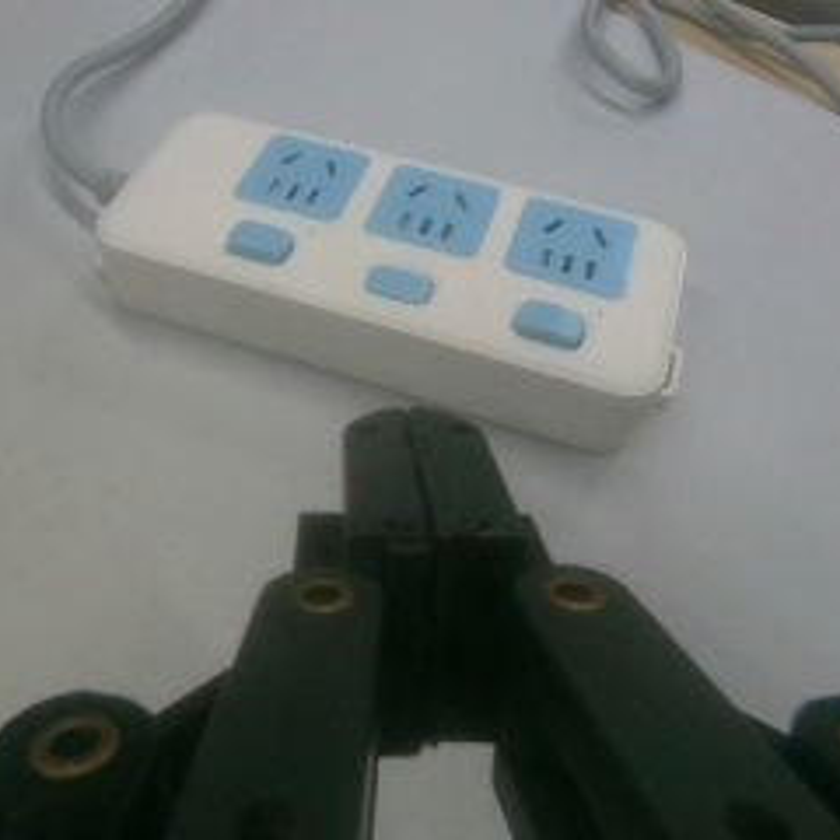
> Can you tell how far the power strip is from the camera? Roughly is fine.
Looks like 21 centimeters.
